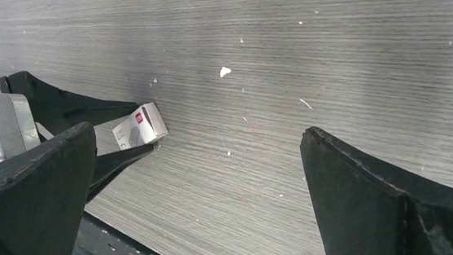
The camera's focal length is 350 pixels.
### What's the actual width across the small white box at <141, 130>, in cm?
Just about 3.0cm.

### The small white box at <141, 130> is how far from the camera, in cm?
31.6cm or so.

